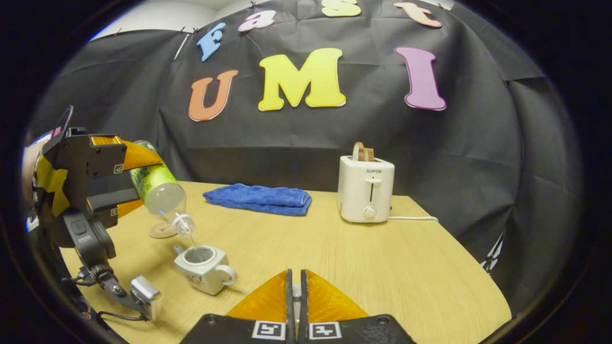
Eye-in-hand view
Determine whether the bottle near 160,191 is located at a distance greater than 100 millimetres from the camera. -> Yes
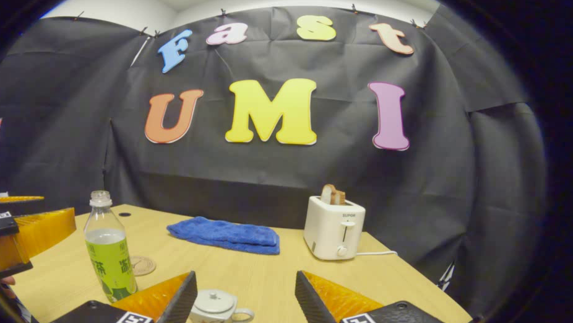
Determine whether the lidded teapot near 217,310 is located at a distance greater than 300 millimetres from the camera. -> No
